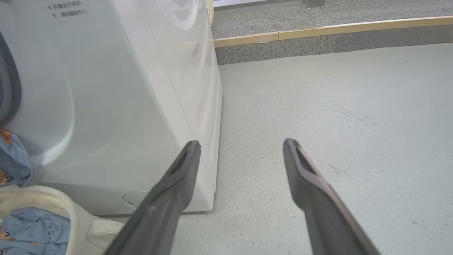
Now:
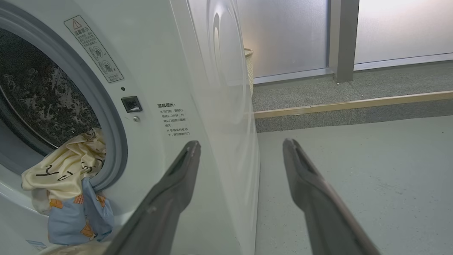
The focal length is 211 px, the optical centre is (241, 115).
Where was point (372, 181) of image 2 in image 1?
[336, 108]
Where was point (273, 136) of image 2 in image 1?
[237, 68]
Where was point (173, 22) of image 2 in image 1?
out of view
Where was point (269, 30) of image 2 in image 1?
out of view
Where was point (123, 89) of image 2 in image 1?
out of view
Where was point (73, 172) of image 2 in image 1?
out of view
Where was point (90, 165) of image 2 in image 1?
out of view
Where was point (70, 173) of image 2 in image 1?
out of view
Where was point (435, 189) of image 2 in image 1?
[396, 114]
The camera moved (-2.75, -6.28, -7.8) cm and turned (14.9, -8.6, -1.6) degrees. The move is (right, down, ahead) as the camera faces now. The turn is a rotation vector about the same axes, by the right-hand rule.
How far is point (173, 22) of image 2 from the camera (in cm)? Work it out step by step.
In image 1: out of view, so can't triangulate
Estimated depth ≈ 21.2 cm
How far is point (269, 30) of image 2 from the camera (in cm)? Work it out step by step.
In image 1: out of view, so can't triangulate
Estimated depth ≈ 111.5 cm
